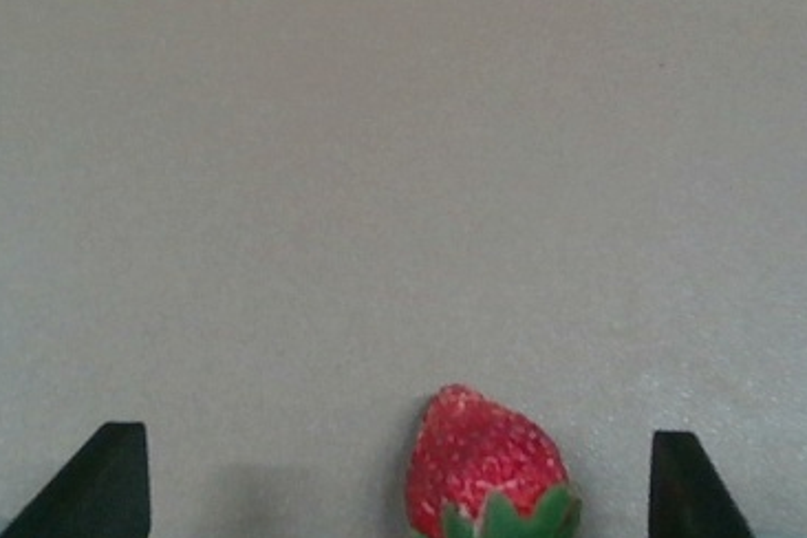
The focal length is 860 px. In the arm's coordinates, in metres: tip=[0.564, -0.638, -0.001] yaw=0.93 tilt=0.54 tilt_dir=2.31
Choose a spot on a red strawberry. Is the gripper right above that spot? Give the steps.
Red strawberry: at (488, 497)
Going straight down, the gripper lands at: (401, 478)
Gap right in the image ≈ 0.014 m
Gap up in the image ≈ -0.004 m
Image right, in the arm's axes = (cos(yaw), sin(yaw)) = (cos(0.93), sin(0.93)) = (0.598, 0.802)
Image up, in the arm's axes = (-sin(yaw), cos(yaw)) = (-0.802, 0.598)
Move = gap right × image right + gap up × image up = 0.014 × (0.598, 0.802) + (-0.004) × (-0.802, 0.598) = (0.012, 0.009) m
New position = tip + move = (0.564, -0.638) + (0.012, 0.009) = (0.576, -0.629) m
Length of the move = √(0.012² + 0.009²) = 0.015 m
Lined up (within 0.02 m)? 0.015 < 0.02, so yes
